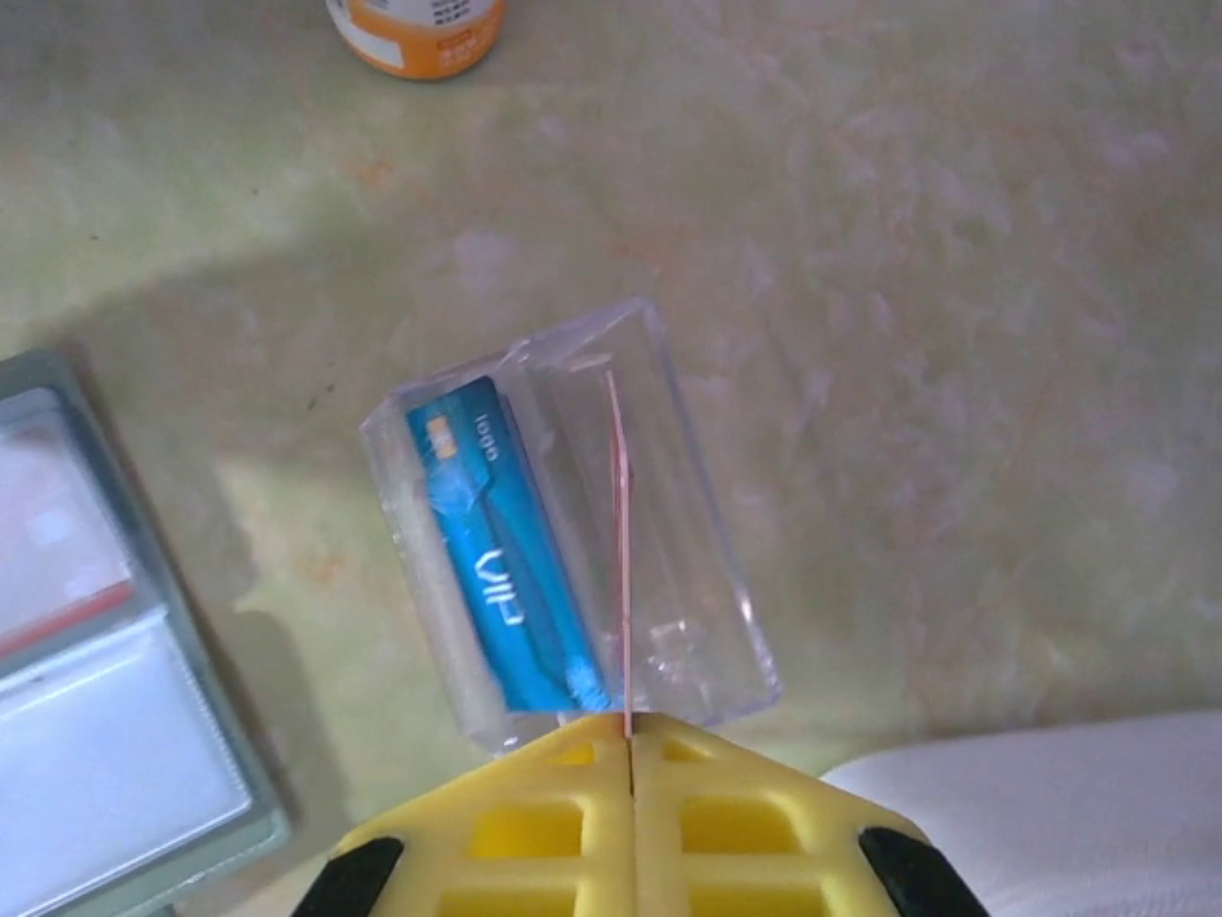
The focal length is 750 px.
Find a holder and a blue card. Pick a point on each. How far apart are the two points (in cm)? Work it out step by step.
Holder: at (113, 707), depth ≈ 20.7 cm
Blue card: at (501, 553), depth ≈ 19.7 cm
Offset in the image plane ≈ 12.0 cm
Depth offset = 20.7 - 19.7 = 1.0 cm
Straight-line distance = sqrt(offset in the image plane^2 + depth offset^2) = sqrt(12.0^2 + 1.0^2) = 12.0 cm
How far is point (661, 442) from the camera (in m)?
0.183
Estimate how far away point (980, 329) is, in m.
0.257
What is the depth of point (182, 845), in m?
0.210
